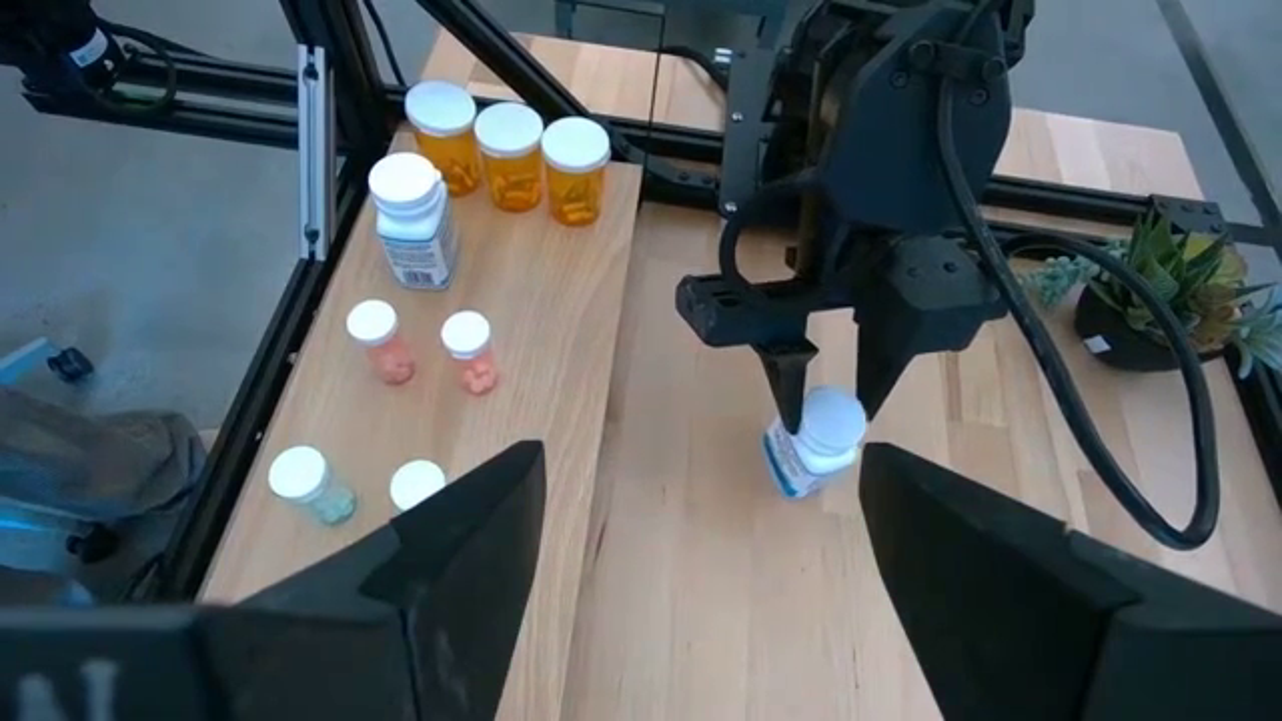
Operator: Which direction, right or left as seen in the image, should the white cap at pixel [509, 123] be nudged to get it closer to the white bottle at pixel [808, 457]?
Robot: right
Operator: Plotting raw top-origin pixel (x, y) centers on a standard y-up chart, which point sits nearer the chart's bottom, the white cap at pixel [509, 123] or the white bottle at pixel [808, 457]?
Robot: the white cap
Operator: For a vector drawn from the white bottle at pixel [808, 457] to the white cap at pixel [509, 123] in image coordinates, does its horizontal component point right or left?
Robot: left
Operator: If you slide a sheet of paper up over the printed photo from its bottom edge, which of the white cap at pixel [509, 123] or the white bottle at pixel [808, 457] gets hidden first?
Robot: the white bottle
